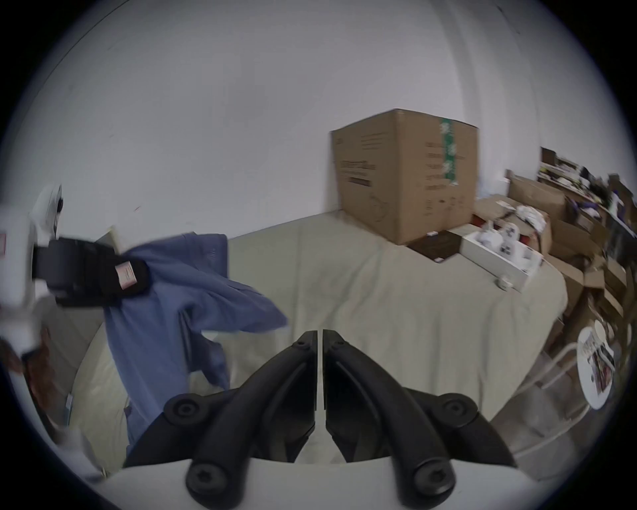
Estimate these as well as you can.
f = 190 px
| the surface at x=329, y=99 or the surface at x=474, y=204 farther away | the surface at x=329, y=99 |
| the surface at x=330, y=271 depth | 59.9 cm |
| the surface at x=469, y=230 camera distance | 69.7 cm |
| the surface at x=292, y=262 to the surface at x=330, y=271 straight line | 16.1 cm |
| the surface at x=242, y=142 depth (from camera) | 85.1 cm |
